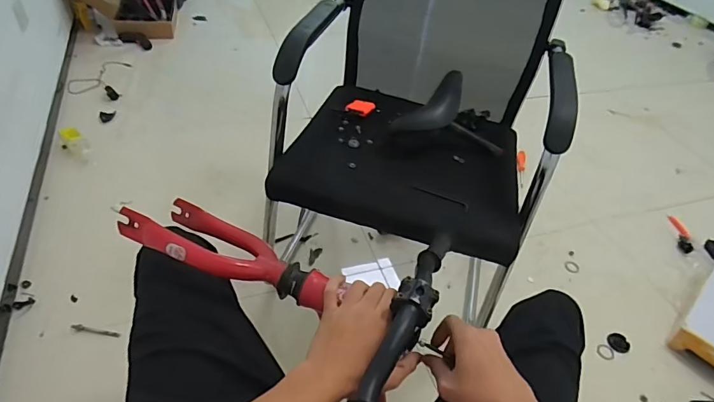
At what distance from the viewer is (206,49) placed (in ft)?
7.176

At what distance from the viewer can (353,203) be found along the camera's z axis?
86.9 cm

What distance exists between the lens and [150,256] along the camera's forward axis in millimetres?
569

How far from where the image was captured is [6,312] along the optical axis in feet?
3.292

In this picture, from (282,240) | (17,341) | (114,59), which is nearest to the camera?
(17,341)

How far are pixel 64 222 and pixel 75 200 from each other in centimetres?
8.4

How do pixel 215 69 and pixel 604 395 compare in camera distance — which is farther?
pixel 215 69

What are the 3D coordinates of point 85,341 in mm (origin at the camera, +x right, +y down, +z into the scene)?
(-639, 332, 1029)

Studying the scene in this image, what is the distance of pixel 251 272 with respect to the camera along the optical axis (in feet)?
1.753

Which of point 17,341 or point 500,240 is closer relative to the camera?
point 500,240

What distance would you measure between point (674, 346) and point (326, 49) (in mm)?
1533

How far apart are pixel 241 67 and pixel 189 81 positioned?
0.265 meters

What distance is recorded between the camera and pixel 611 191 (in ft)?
5.695

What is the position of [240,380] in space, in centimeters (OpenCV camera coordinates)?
(-12.3, 18.9, 46.2)

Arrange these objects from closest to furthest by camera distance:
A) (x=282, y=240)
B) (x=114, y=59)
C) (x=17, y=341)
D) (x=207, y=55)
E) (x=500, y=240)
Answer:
(x=500, y=240) < (x=17, y=341) < (x=282, y=240) < (x=114, y=59) < (x=207, y=55)

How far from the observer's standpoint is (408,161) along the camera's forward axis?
0.896m

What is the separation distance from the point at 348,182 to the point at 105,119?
1202 mm

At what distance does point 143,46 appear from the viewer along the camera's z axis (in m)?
2.034

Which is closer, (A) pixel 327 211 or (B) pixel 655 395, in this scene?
(A) pixel 327 211

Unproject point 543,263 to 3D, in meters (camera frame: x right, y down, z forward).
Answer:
(0.572, 0.190, 1.339)

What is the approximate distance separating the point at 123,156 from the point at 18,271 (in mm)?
507

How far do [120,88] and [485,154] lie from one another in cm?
156.9

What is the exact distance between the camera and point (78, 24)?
79.06 inches
